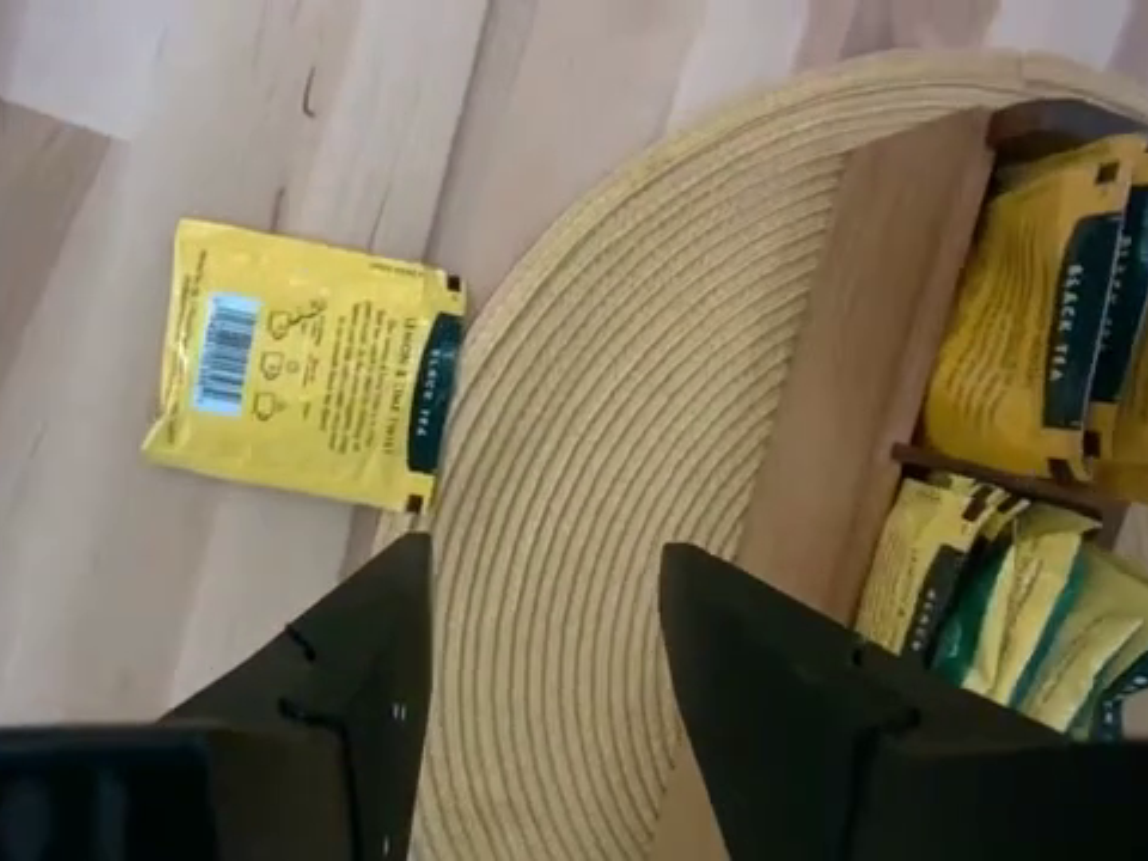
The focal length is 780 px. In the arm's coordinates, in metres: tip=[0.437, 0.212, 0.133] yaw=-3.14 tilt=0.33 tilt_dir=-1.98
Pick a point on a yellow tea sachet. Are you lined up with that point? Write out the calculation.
Yellow tea sachet: at (309, 367)
Spot straight below the gripper: (474, 487)
Error right in the picture ~ -0.043 m
Error up in the picture ~ 0.033 m
Picture right, in the arm's axes = (cos(yaw), sin(yaw)) = (cos(-3.14), sin(-3.14)) = (-1.000, -0.002)
Picture up, in the arm's axes = (-sin(yaw), cos(yaw)) = (0.002, -1.000)
Move = error right * picture right + error up * picture up = -0.043 * (-1.000, -0.002) + 0.033 * (0.002, -1.000) = (0.043, -0.033) m
Goal = tip + move = (0.437, 0.212) + (0.043, -0.033) = (0.480, 0.179) m
Distance to move = sqrt(0.043**2 + (-0.033)**2) = 0.054 m
Lined up (within 0.02 m)? 0.054 >= 0.02, so no
